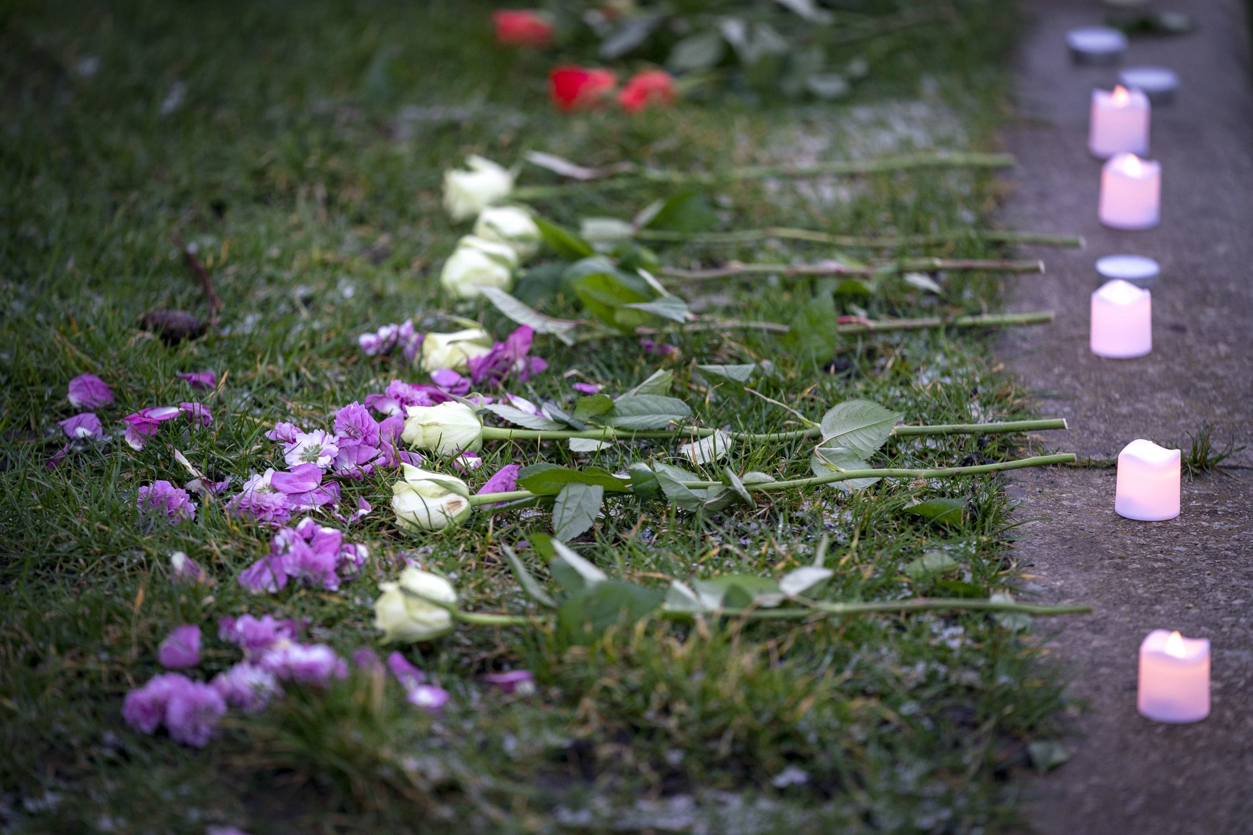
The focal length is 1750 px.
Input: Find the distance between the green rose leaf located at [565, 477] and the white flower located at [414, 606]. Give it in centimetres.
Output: 14.3 cm
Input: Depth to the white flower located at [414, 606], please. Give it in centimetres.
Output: 92.8 cm
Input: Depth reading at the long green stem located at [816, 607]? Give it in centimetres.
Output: 93.5 cm
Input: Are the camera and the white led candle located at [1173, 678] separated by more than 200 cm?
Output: nope
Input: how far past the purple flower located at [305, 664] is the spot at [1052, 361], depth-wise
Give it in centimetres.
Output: 35.2 cm
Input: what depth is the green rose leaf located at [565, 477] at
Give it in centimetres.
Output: 103.0 cm
